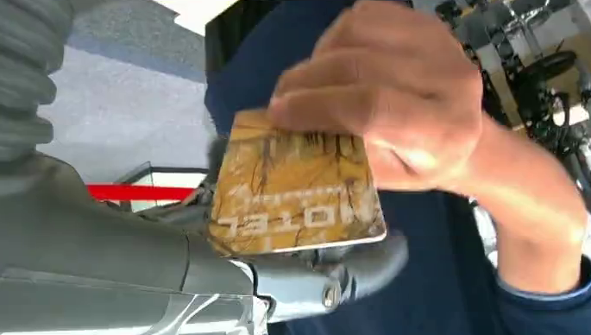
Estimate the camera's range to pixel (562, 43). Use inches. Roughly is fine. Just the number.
88
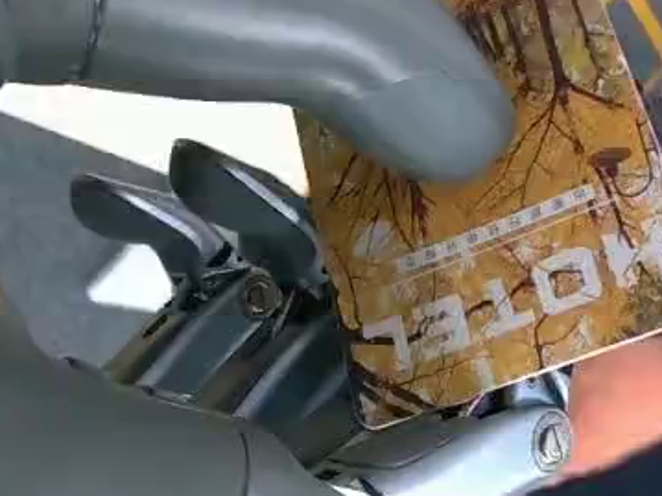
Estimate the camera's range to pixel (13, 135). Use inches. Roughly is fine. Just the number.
58
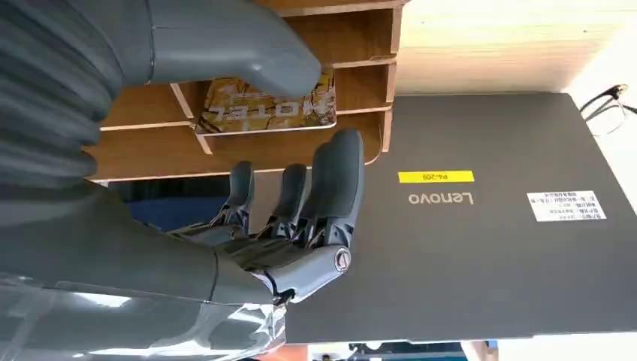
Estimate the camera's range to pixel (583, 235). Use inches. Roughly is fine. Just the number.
11
